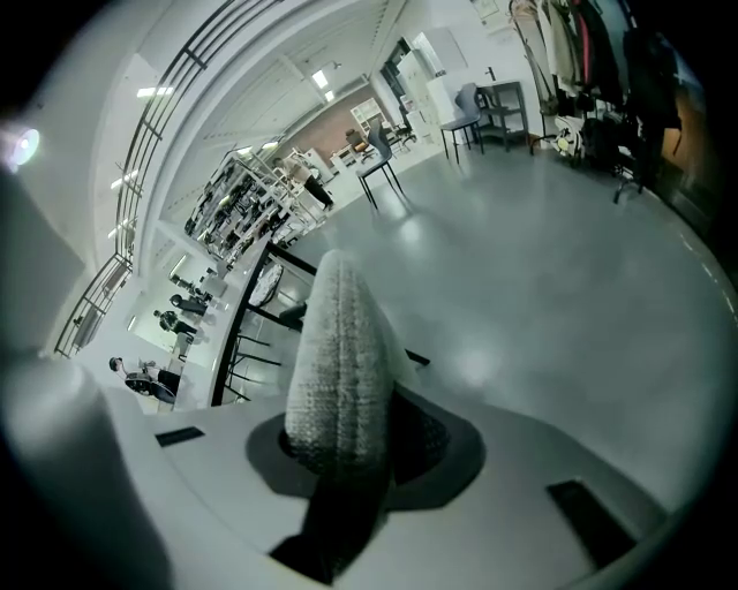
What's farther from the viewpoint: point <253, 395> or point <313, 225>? point <313, 225>
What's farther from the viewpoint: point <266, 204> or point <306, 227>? point <306, 227>
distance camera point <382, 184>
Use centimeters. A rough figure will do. 241
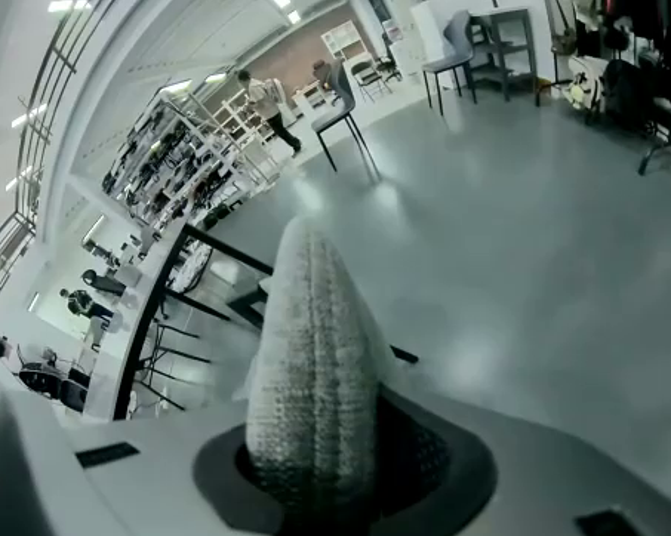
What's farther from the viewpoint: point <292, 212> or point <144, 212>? point <144, 212>
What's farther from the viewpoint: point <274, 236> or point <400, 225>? point <274, 236>
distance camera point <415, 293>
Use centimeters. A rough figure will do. 100
